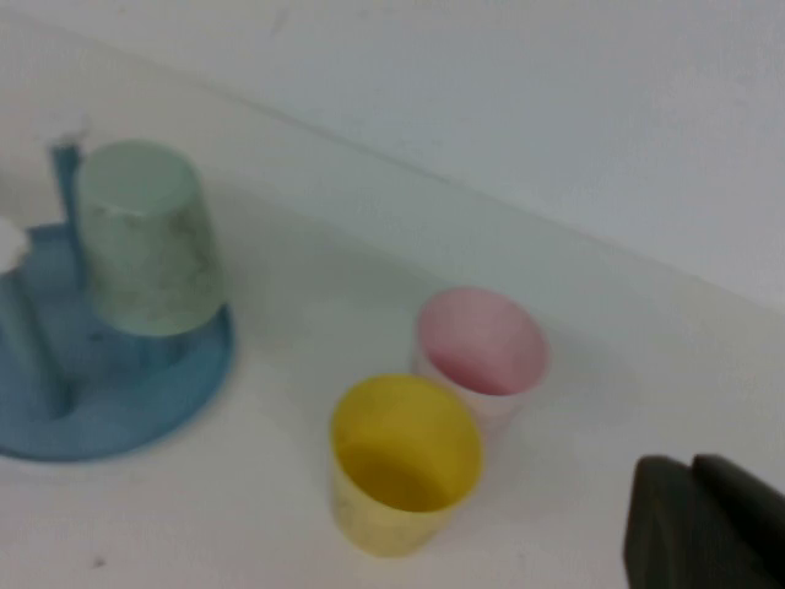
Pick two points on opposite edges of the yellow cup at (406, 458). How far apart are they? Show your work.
Actual size ≈ 9.5 cm
Endpoints: (406, 376), (406, 552)
Size in the image = 552 - 376 = 176 px
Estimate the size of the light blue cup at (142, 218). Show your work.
Actual size ≈ 10.2 cm
Endpoints: (127, 141), (166, 335)
Size in the image = √((166 - 127)² + (335 - 141)²) = 198 px
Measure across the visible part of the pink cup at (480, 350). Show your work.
Actual size ≈ 7.6 cm
Endpoints: (426, 303), (527, 391)
Size in the image = √((527 - 426)² + (391 - 303)²) = 134 px
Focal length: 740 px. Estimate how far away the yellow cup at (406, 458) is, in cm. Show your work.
Distance = focal length · actual size / size in the image = 740 · 9.5 / 176 = 39.9 cm
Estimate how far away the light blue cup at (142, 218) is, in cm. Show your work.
Distance = focal length · actual size / size in the image = 740 · 10.2 / 198 = 38.1 cm
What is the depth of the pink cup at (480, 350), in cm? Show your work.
Distance = focal length · actual size / size in the image = 740 · 7.6 / 134 = 42.0 cm
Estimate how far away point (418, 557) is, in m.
0.412
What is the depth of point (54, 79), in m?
0.614
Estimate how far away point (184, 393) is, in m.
0.447
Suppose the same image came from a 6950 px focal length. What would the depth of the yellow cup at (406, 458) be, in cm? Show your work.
Distance = focal length · actual size / size in the image = 6950 · 9.5 / 176 = 375.1 cm
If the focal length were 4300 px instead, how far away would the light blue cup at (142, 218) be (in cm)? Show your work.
Distance = focal length · actual size / size in the image = 4300 · 10.2 / 198 = 221.5 cm
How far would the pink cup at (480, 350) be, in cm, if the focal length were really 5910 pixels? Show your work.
Distance = focal length · actual size / size in the image = 5910 · 7.6 / 134 = 335.2 cm
